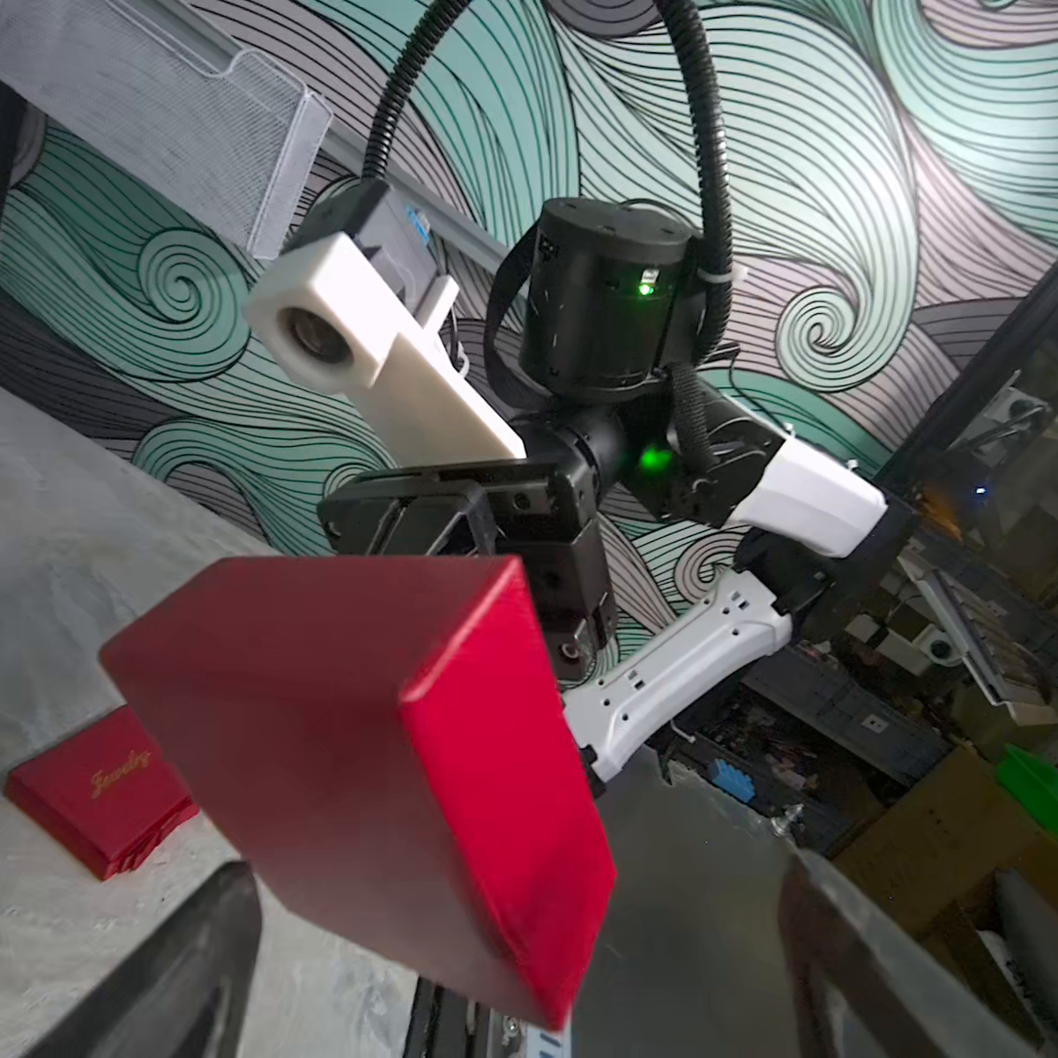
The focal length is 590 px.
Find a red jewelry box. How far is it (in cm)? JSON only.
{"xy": [102, 791], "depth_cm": 38.6}
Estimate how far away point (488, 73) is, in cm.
58.6
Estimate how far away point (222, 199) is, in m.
0.550
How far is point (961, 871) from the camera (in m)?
1.756
